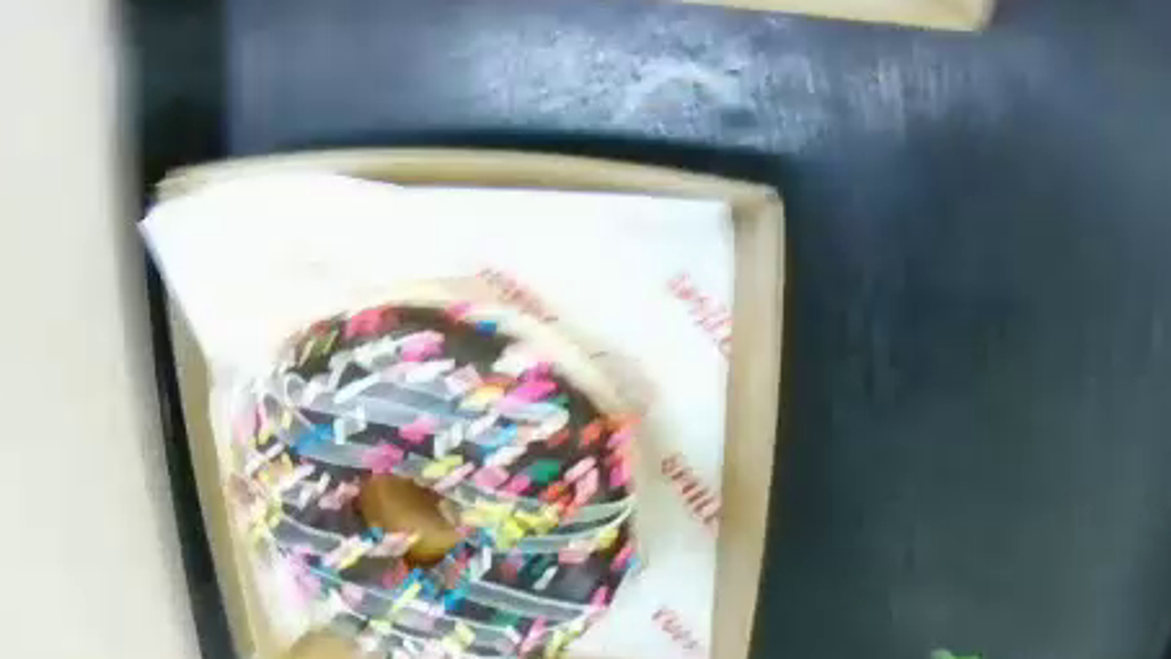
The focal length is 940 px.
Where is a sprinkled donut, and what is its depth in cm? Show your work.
Position in the image: (425, 474)
Edge pixels: (279, 365), (599, 613)
Apparent size = sqrt((599 - 279)**2 + (613 - 365)**2) = 405 px
Actual size ~ 8.7 cm
Depth = focal length * actual size / apparent size = 940 * 8.7 / 405 = 20.2 cm
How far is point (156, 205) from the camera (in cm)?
19.9
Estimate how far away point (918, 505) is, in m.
0.213
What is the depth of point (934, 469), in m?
0.209
